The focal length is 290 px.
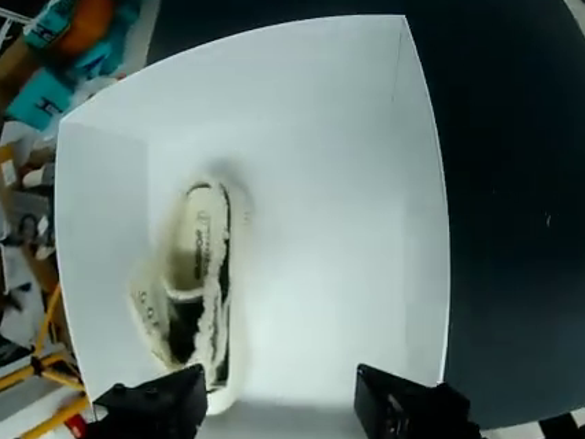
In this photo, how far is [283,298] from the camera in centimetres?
29.0

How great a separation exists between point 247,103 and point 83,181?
0.584ft

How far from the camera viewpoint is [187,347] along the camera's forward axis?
235 mm

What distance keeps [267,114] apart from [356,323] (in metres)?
0.23

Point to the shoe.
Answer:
(199, 280)

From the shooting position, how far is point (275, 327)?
0.29m

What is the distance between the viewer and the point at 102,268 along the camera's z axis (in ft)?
0.79

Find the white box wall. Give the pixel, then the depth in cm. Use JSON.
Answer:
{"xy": [361, 205], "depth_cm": 27.6}

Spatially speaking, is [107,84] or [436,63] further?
[107,84]

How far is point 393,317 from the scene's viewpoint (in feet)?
0.87

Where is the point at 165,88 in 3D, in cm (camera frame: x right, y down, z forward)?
(-10.3, -11.4, 21.0)

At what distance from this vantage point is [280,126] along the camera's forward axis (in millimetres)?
295

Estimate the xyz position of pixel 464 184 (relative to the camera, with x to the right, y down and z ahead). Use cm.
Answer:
(17.2, -4.1, 25.5)

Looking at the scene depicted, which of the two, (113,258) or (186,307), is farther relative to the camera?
(113,258)

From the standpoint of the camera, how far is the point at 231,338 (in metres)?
0.27

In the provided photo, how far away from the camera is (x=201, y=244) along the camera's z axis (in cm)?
28.0

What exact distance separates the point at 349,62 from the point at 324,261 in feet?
0.60

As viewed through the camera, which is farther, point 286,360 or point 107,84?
point 107,84

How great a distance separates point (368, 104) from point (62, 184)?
0.30 m
